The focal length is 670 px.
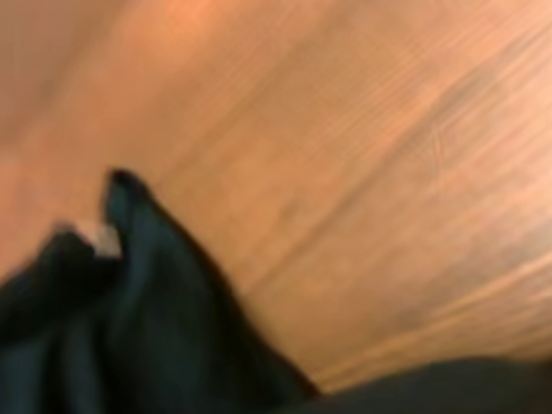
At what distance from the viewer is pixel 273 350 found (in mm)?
536

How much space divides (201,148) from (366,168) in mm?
173

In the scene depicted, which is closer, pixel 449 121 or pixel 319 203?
pixel 449 121

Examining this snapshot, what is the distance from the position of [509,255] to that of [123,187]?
38.9cm

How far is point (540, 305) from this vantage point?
37.5 cm

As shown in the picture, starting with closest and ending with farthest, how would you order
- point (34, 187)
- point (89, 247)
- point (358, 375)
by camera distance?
1. point (358, 375)
2. point (89, 247)
3. point (34, 187)

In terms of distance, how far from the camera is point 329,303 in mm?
494

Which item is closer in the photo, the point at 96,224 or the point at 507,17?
the point at 507,17

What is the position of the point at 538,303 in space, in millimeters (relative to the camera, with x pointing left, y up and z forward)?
(-155, -57, 376)

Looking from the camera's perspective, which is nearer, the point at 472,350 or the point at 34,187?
the point at 472,350

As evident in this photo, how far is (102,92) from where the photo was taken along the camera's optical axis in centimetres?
68.4

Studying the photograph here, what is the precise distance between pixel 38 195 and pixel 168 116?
232 mm

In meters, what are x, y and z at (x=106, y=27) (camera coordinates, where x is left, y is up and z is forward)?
(0.148, 0.161, 0.676)

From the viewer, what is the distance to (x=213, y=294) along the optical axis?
0.571 meters

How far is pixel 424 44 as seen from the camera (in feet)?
1.410

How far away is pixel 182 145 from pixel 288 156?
0.401 ft

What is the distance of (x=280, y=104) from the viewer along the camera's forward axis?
52.2 cm

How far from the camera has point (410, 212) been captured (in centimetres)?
44.0

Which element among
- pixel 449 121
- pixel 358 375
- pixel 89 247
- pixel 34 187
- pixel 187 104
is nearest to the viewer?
pixel 449 121

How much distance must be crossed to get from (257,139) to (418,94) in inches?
5.94

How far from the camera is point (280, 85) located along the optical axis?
52.1 centimetres

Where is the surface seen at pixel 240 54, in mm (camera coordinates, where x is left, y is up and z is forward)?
(23, 117, 551)

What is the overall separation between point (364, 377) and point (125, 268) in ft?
0.907
